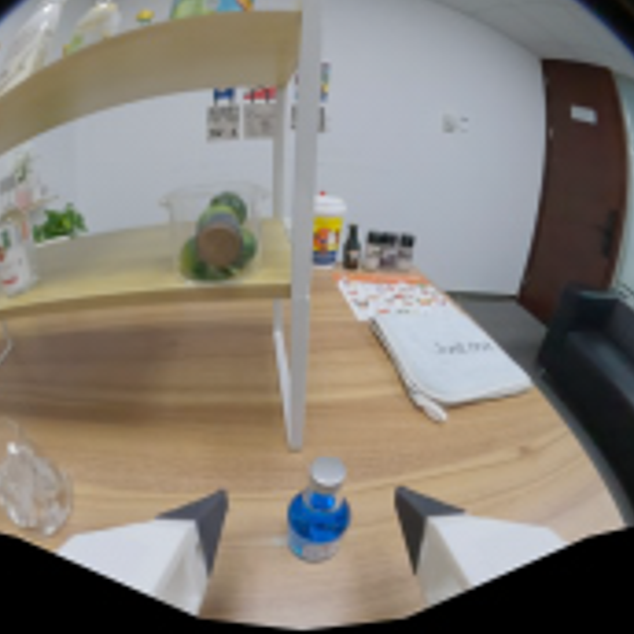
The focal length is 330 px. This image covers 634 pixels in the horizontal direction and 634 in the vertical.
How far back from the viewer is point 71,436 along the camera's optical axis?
24.2 cm

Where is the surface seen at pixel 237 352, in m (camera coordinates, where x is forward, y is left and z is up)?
(0.400, 0.101, -0.044)

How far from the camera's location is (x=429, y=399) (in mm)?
324

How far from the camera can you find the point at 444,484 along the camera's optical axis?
0.242 metres

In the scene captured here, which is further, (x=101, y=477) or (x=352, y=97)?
(x=352, y=97)

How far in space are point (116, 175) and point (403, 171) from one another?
1856 millimetres

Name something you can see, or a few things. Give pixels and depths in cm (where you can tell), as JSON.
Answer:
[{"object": "clear glass cup", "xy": [27, 484]}, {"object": "round green pot", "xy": [219, 241], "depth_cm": 16.5}, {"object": "two-tier wooden shelf", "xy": [112, 64]}, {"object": "black armchair", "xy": [628, 396]}, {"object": "small bottle", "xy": [318, 517], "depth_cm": 16.0}, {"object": "wooden table", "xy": [130, 388], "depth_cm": 31.9}]

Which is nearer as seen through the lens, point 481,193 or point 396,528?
point 396,528

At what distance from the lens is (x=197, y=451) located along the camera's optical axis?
0.258 meters

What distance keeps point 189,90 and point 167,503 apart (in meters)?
0.397

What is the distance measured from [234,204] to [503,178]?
8.705 feet

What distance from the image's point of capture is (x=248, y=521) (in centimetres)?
20.4

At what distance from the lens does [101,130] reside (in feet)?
4.632

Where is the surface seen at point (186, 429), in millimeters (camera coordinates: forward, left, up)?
(279, 126, -107)

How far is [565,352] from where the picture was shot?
53.80 inches

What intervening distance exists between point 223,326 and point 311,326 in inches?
5.08

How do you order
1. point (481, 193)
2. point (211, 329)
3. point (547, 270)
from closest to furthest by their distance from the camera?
point (211, 329) → point (481, 193) → point (547, 270)

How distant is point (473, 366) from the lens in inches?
14.65
